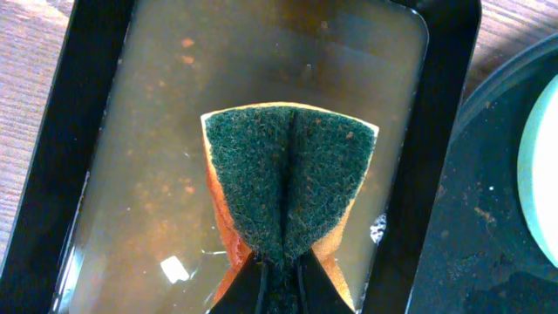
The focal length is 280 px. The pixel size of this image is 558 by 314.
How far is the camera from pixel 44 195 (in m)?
0.128

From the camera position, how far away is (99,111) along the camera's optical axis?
0.152 meters

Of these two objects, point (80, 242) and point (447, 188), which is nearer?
point (80, 242)

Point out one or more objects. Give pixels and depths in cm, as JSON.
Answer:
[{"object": "pan", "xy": [52, 157], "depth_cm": 12.6}, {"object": "sponge", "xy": [288, 175], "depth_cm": 8.6}]

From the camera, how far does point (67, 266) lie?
156 mm

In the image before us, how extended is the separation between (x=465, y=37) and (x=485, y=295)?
0.541 ft

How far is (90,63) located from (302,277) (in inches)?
5.46

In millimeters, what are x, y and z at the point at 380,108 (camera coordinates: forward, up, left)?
(176, 31, -61)

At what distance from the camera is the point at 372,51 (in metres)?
0.174

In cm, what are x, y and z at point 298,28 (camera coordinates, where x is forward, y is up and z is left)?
(16.9, 7.7, -1.0)

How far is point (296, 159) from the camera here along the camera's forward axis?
86 mm

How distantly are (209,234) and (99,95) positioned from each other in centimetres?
9.6

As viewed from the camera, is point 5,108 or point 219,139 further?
point 5,108

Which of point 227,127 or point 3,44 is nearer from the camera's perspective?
point 227,127

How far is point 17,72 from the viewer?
15.3 centimetres

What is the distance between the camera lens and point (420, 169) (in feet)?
0.527

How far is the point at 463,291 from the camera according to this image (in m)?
0.185

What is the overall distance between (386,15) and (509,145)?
0.118m
